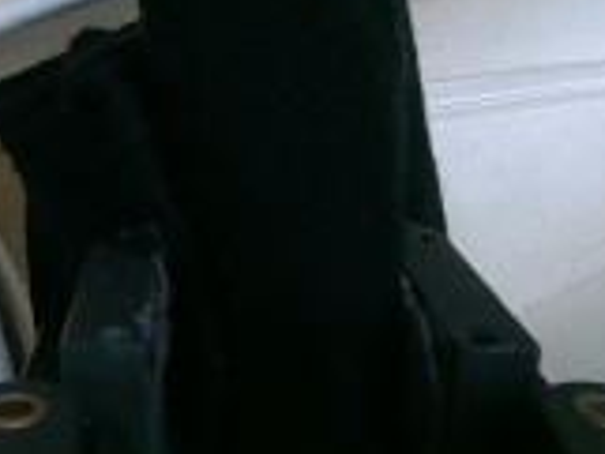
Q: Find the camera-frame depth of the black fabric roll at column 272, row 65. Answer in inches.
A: 3.4
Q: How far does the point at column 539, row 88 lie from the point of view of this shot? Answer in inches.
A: 10.1
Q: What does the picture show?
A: A close view of black knitted fabric between two dark gripper jaws, against a pale background.
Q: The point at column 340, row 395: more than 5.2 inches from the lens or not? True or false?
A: false
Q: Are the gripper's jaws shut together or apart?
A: Apart
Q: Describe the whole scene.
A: Dark knitted fabric fills the middle of the view, with a dark gripper jaw on either side of it. Behind it are pale, off-white surfaces, with a ridged line on the right. The image is blurry and the dark areas show little detail.
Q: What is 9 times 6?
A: 54
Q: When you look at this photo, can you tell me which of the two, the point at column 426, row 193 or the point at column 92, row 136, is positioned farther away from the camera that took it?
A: point at column 426, row 193
